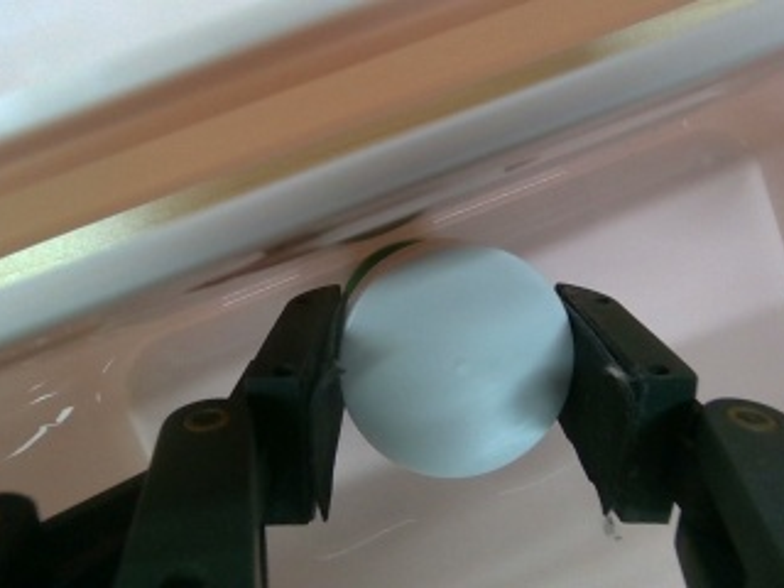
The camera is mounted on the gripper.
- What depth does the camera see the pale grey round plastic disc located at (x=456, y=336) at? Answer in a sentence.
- From where the picture was taken, the pale grey round plastic disc located at (x=456, y=336) is about 8.9 cm away.
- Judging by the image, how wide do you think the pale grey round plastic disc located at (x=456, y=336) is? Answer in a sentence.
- The real width of the pale grey round plastic disc located at (x=456, y=336) is roughly 4.0 cm.
